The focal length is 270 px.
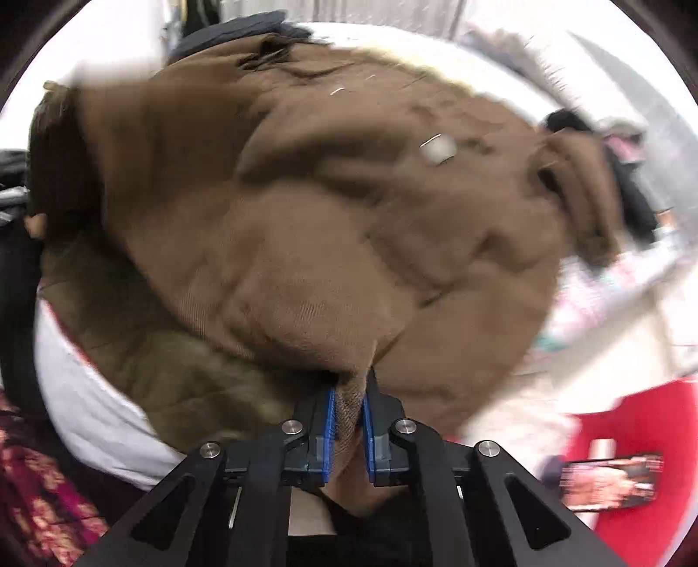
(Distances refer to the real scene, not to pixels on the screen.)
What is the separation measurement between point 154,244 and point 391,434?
0.542ft

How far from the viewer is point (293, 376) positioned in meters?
0.123

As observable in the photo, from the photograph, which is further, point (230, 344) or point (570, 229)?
point (570, 229)

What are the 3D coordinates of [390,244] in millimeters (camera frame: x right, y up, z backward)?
(23, 37, -157)

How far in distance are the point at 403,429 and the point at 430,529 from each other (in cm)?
3.4

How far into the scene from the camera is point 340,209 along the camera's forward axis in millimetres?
161

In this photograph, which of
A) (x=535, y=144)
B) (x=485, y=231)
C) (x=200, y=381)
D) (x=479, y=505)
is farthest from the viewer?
(x=535, y=144)

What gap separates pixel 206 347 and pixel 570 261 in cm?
32.1

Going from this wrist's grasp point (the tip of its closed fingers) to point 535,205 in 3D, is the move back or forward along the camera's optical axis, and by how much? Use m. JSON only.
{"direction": "forward", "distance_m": 0.073}

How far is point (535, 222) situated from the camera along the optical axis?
190 millimetres

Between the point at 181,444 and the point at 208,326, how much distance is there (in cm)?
6.4

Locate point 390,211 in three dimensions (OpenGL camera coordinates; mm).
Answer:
(25, 61, -165)

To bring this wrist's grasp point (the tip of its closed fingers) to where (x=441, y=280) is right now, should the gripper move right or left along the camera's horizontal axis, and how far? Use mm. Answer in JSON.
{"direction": "right", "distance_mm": 53}

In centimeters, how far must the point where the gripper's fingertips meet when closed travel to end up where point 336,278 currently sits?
5.1

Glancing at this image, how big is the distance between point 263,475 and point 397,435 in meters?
0.038

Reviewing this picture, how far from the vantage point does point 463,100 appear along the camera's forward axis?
32.0cm

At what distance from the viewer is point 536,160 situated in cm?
23.2

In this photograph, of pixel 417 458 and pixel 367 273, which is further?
pixel 367 273

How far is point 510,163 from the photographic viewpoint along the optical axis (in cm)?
23.1

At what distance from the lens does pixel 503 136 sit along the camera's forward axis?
26.7cm

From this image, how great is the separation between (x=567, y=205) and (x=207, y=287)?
33.5 centimetres

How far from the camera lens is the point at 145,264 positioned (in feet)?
0.423

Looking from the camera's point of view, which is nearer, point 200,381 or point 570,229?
point 200,381

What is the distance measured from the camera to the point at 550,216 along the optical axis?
201mm

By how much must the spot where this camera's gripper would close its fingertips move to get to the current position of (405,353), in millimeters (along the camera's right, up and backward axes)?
(26, 13, -6)

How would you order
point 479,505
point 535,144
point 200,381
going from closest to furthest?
point 479,505 < point 200,381 < point 535,144

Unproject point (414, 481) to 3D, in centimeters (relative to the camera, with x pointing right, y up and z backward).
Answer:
(1.6, -4.4, -5.7)
